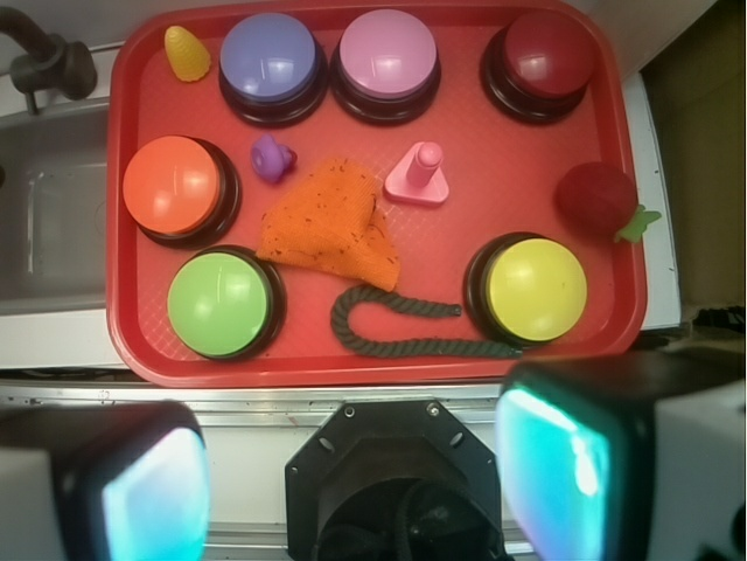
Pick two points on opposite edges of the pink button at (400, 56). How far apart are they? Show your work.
Actual span ≈ 7.3 cm
Edges: (339, 56), (437, 56)
Apparent span = 437 - 339 = 98 px
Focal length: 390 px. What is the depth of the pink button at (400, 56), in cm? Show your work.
Distance from the camera = focal length · actual span / apparent span = 390 · 7.3 / 98 = 29.1 cm
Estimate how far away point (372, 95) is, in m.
0.279
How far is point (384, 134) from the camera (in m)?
0.304
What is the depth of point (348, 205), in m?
0.262
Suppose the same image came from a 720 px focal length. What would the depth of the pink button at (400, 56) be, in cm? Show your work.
Distance from the camera = focal length · actual span / apparent span = 720 · 7.3 / 98 = 53.6 cm
